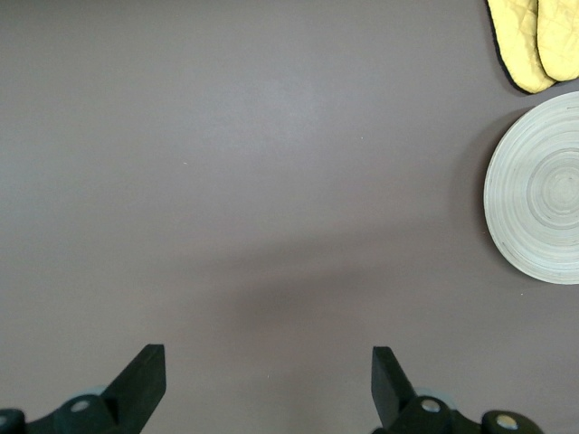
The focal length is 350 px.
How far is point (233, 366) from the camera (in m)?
0.602
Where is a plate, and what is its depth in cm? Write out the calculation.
Position in the image: (531, 183)
Edges: (531, 109), (531, 276)
Size in the image = 276 − 109 = 167 px
Actual size ≈ 26.3 cm
Depth = focal length × actual size / size in the image = 350 × 26.3 / 167 = 55.1 cm
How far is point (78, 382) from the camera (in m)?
0.602
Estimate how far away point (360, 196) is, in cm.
56.2
